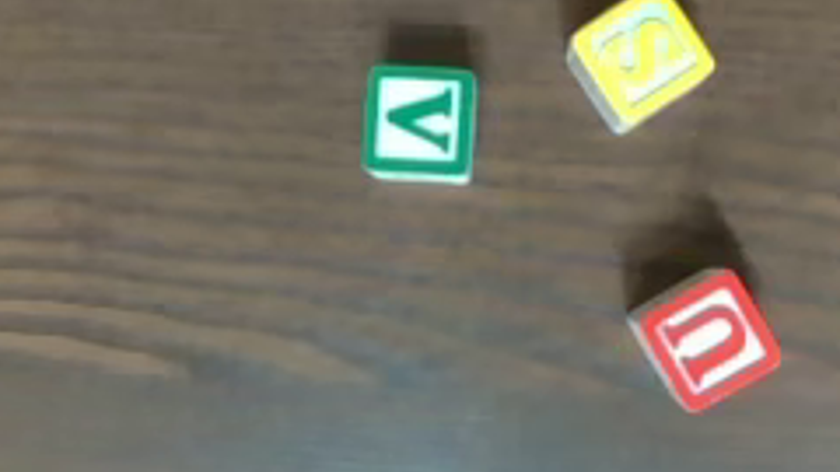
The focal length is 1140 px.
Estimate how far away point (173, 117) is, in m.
0.359
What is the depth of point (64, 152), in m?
0.362
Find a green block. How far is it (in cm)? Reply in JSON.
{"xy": [425, 99], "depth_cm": 32.1}
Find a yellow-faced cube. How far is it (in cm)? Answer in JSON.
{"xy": [642, 57], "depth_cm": 31.6}
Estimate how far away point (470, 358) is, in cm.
35.0
